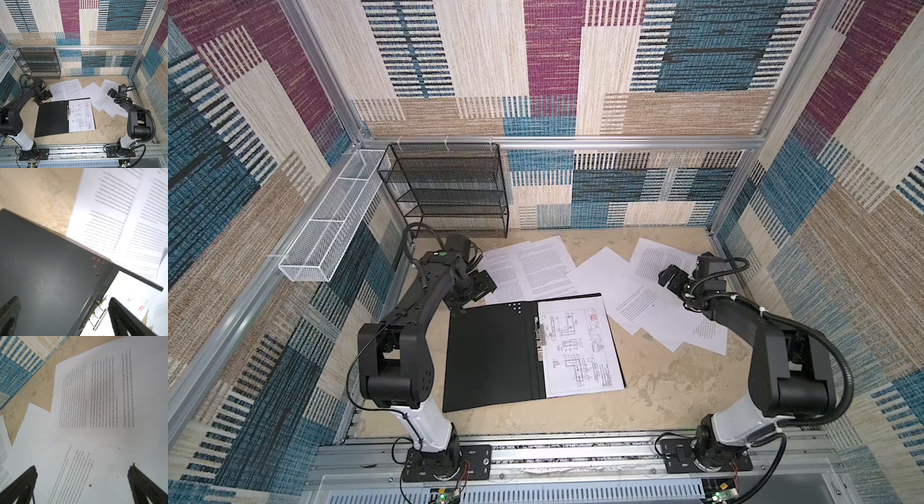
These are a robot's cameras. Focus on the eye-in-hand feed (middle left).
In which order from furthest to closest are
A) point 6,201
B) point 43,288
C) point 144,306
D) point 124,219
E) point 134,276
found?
point 144,306 > point 134,276 > point 124,219 > point 43,288 > point 6,201

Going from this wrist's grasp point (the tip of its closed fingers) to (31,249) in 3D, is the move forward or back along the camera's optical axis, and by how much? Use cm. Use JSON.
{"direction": "forward", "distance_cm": 7.0}

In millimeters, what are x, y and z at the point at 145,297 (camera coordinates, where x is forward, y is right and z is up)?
(343, 189, -136)

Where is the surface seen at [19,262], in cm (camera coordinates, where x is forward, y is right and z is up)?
(16.0, -12.4, -1.9)

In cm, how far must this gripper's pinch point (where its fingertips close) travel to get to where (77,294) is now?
15.0

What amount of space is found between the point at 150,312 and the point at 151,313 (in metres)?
0.01

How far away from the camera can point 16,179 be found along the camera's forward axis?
0.13 meters

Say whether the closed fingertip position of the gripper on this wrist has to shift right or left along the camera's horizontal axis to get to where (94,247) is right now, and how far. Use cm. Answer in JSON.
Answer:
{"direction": "right", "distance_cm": 3.9}

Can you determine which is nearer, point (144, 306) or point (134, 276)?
point (134, 276)

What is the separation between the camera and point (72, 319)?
0.25 m

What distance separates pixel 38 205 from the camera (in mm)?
148

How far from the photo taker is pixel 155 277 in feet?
1.08

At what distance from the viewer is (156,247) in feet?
0.95

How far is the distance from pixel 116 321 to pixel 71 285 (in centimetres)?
13.9

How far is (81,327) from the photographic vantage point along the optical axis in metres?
0.27

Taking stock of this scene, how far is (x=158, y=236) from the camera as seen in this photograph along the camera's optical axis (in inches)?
11.08

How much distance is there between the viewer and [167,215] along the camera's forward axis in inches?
10.67

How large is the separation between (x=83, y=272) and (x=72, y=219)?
11.4 centimetres

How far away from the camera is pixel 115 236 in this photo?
22.8 cm

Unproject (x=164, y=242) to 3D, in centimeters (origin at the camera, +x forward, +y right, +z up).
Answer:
(29.7, 21.3, 2.5)

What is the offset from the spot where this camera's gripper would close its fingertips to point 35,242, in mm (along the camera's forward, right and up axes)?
(69, -72, 66)

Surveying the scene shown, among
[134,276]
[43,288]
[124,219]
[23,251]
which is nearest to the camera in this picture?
[23,251]

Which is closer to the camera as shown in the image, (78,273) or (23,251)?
(23,251)

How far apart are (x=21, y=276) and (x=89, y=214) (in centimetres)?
17.9

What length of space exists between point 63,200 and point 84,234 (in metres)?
0.07

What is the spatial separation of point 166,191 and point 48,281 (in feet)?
1.07

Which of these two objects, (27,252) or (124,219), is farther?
(124,219)
